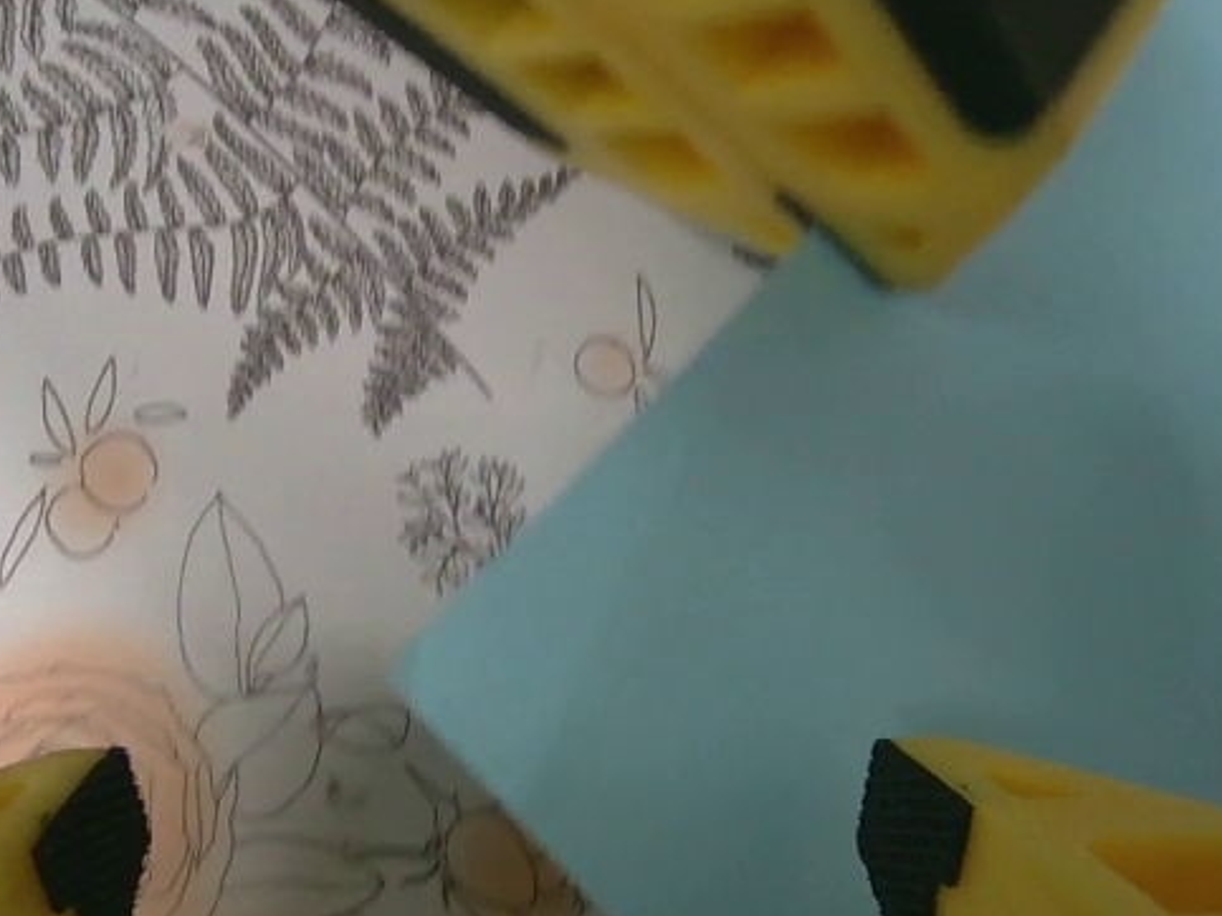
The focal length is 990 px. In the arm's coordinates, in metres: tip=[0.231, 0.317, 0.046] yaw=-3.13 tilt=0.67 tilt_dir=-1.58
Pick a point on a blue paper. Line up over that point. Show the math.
Blue paper: at (987, 509)
Spot straight below the gripper: (499, 756)
Gap right in the image: about 0.065 m
Gap up in the image: about 0.030 m
Image right, in the arm's axes = (cos(yaw), sin(yaw)) = (cos(-3.13), sin(-3.13)) = (-1.000, -0.012)
Image up, in the arm's axes = (-sin(yaw), cos(yaw)) = (0.012, -1.000)
Move = gap right * image right + gap up * image up = 0.065 * (-1.000, -0.012) + 0.030 * (0.012, -1.000) = (-0.065, -0.031) m
Target = tip + move = (0.231, 0.317) + (-0.065, -0.031) = (0.166, 0.286) m
Distance to move = sqrt((-0.065)^2 + (-0.031)^2) = 0.072 m
Already lined up (within 0.02 m)? 0.072 >= 0.02, so no
